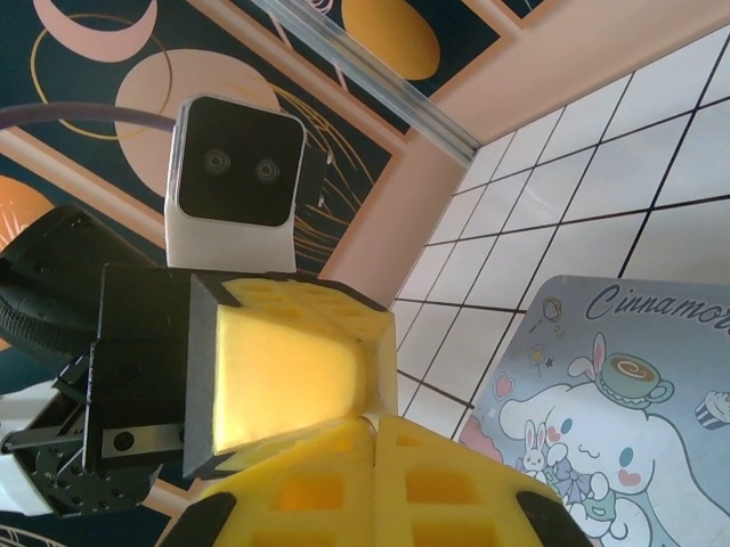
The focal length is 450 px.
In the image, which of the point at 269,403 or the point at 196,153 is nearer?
the point at 269,403

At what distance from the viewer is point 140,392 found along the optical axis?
14.4 centimetres

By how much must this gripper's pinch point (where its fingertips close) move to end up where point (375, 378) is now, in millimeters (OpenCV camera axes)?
(0, -13, 3)

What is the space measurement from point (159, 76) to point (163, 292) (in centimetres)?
67.5

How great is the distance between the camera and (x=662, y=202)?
1.136 feet

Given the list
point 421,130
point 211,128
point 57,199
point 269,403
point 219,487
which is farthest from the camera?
point 421,130

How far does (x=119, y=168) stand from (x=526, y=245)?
1.934 feet

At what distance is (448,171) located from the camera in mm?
841

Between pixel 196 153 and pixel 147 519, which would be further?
pixel 147 519

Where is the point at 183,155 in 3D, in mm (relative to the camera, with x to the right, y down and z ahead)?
(-62, -42, 152)

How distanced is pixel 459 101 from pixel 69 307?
0.696m

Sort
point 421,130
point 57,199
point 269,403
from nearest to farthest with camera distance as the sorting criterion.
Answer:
point 269,403 → point 57,199 → point 421,130

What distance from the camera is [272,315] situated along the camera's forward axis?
0.104m

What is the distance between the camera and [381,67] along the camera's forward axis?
768mm

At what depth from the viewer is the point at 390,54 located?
2.407 ft

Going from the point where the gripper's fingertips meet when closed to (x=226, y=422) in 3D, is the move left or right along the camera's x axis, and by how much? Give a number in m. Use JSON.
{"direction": "left", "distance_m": 0.033}

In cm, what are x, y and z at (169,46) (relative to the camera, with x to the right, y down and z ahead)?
(-30.4, -36.1, 69.4)

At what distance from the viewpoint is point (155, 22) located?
2.254 ft

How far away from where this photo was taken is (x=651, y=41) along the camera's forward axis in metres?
0.476

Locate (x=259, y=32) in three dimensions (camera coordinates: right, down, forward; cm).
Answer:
(-17.3, -40.4, 73.4)

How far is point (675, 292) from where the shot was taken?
0.204 metres

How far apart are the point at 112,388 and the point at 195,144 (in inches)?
3.31

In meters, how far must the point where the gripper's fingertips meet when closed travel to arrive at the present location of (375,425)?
0.004

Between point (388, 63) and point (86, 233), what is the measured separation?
67.0 cm

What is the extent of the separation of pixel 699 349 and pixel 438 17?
58.2 centimetres

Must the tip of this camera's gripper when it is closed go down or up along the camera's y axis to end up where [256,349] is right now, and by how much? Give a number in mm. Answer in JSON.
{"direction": "up", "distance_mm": 19}
